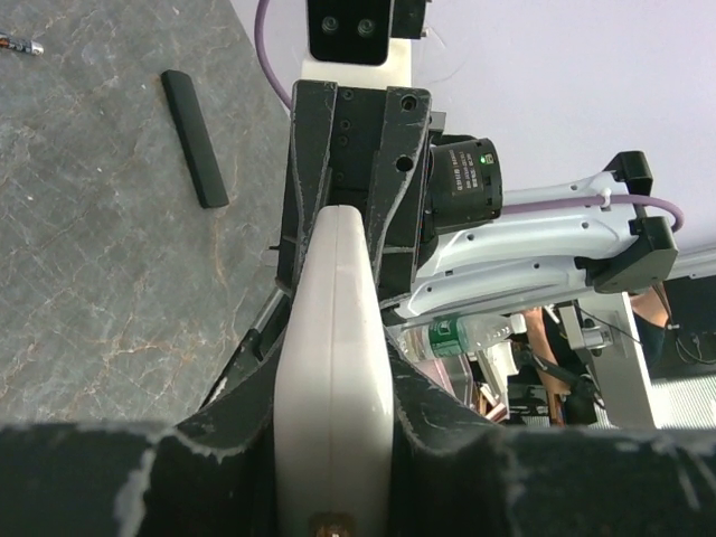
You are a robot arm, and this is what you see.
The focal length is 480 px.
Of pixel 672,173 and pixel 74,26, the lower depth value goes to pixel 74,26.
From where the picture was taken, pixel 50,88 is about 38 centimeters away.
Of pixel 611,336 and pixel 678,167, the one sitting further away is pixel 611,336.
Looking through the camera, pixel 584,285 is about 49 centimeters away.
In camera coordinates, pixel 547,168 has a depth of 75 centimeters.
